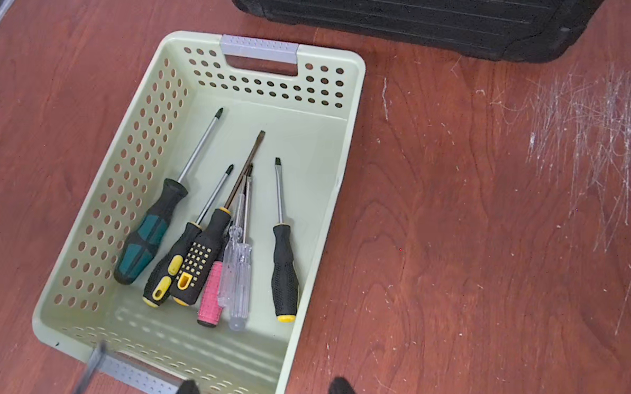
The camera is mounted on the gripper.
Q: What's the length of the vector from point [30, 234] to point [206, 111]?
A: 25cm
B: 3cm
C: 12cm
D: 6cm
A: A
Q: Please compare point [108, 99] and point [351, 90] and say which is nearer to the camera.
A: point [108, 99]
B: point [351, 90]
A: B
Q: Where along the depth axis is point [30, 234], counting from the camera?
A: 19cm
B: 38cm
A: B
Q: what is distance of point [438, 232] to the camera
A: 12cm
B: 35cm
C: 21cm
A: B
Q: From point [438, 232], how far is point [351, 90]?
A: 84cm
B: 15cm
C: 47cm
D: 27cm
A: B
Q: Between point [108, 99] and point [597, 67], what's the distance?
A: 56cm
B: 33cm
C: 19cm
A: A
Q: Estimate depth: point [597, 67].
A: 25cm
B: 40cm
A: B
